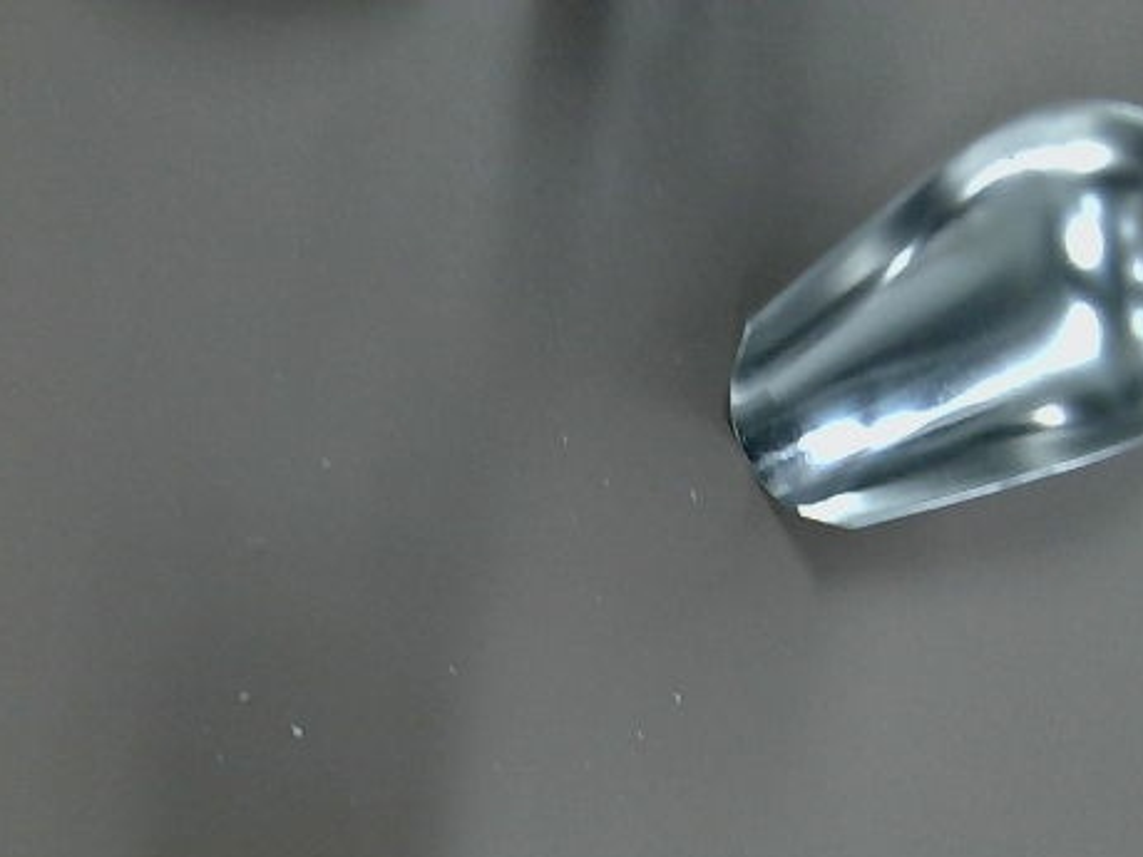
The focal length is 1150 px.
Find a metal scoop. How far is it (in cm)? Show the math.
Pixel: (1047, 299)
Edges: (984, 139), (1136, 444)
Size in pixels = sqrt((1136 - 984)^2 + (444 - 139)^2) = 341 px
True size ≈ 9.8 cm
Distance = focal length * true size / size in pixels = 1150 * 9.8 / 341 = 33.0 cm
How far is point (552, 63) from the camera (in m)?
0.36
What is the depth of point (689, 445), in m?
0.36
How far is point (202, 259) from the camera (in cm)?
35.9
